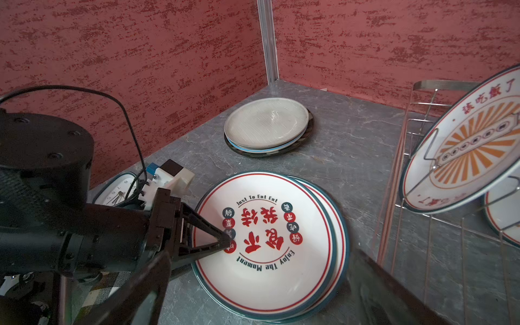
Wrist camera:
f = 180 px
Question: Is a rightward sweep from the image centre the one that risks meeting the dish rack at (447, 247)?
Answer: Yes

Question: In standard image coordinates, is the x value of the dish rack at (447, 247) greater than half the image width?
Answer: Yes

